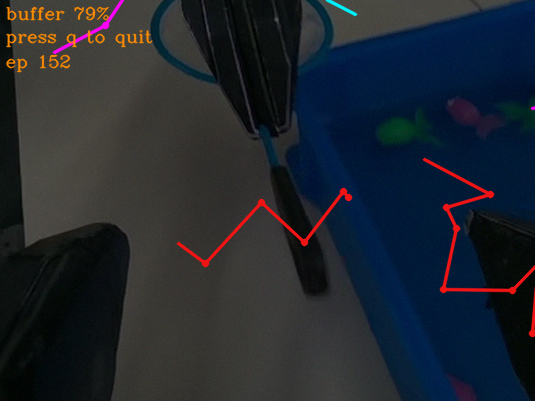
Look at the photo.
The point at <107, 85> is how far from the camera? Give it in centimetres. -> Approximately 38.8 centimetres
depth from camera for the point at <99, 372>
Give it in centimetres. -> Approximately 7.6 centimetres
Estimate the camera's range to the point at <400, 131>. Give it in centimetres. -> Approximately 30.8 centimetres
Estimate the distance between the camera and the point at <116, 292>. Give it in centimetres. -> Approximately 8.8 centimetres
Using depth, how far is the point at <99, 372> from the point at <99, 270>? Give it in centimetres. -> Approximately 1.5 centimetres
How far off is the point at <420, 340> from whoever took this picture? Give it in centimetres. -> Approximately 18.3 centimetres
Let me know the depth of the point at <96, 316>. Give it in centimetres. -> Approximately 7.5 centimetres
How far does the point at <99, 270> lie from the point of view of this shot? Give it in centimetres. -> Approximately 7.8 centimetres
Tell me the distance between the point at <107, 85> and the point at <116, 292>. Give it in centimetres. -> Approximately 33.4 centimetres
